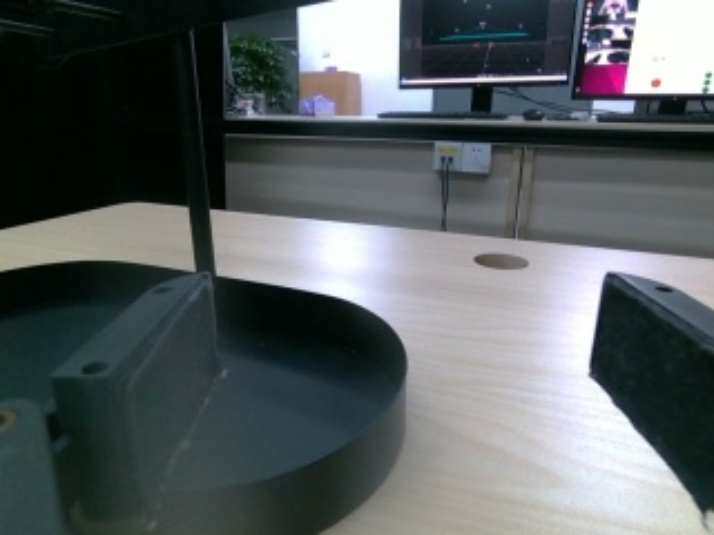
Prompt: Give me the depth of the point at (413, 79). Give it in centimetres. No need to be exact.
Response: 178 cm or so.

Prompt: Which is closer: the point at (556, 105), the tray seen at (360, 368)?
Response: The tray seen at (360, 368).

Prompt: Along the viewing direction, how far away is the point at (282, 417)? Give it in centimetres. No need to be exact.
Response: I'd estimate 22 cm.

Prompt: How far off is the point at (654, 319) from the tray seen at (360, 368)? Give it in centimetres. No need to be exact.
Response: About 18 cm apart.

